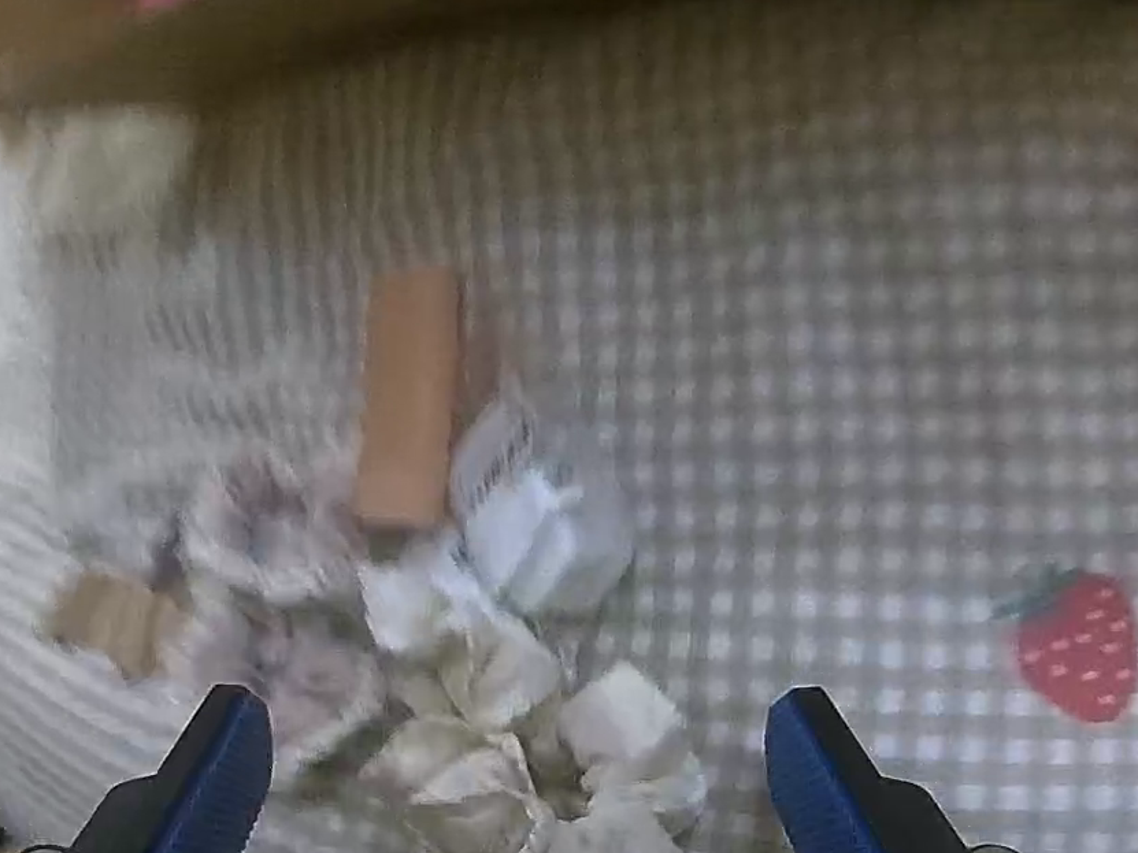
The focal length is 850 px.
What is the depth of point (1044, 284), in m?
0.110
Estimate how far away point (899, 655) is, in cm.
12.1
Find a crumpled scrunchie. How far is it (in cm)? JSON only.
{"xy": [475, 696], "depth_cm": 12.1}
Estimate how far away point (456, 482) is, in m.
0.157
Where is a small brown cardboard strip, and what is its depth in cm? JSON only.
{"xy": [408, 396], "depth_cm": 16.0}
